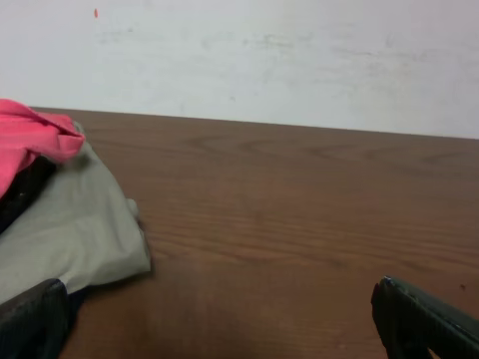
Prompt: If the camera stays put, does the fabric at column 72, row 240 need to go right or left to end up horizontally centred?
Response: Right

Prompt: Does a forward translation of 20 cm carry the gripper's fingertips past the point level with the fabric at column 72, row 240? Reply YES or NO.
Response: YES

